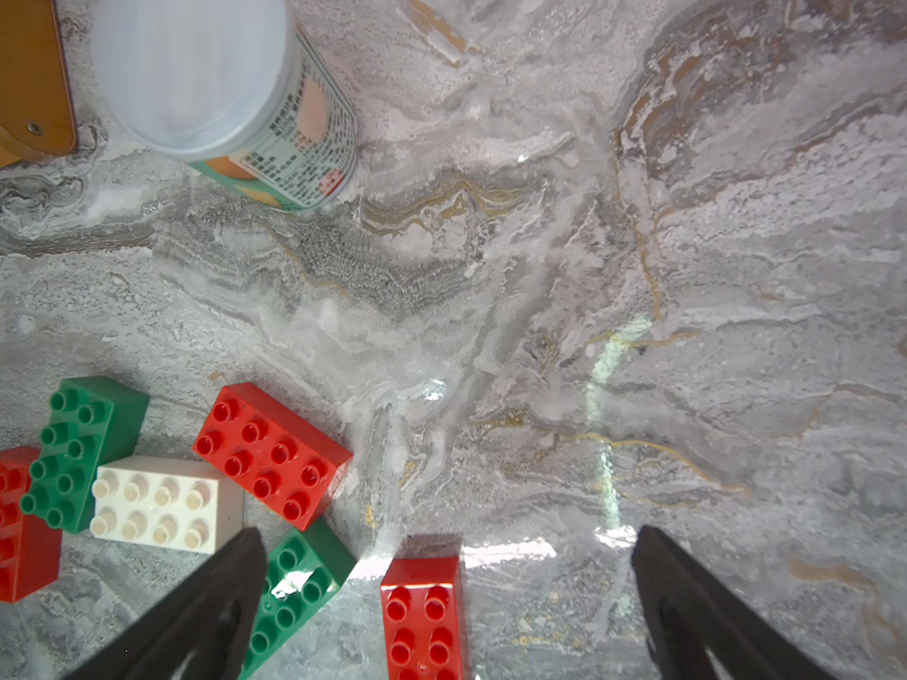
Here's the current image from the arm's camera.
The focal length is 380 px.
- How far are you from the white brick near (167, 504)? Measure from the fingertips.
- approximately 14.8cm
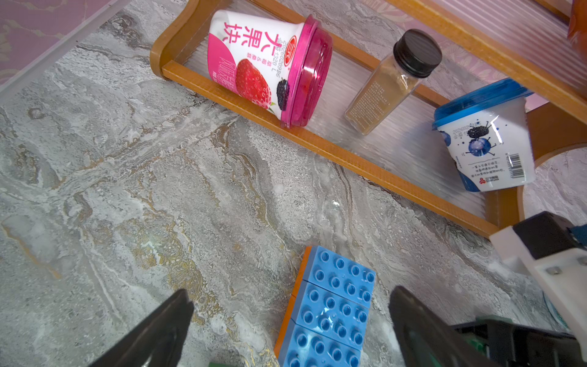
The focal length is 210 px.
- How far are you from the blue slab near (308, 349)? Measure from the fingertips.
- approximately 10.6cm
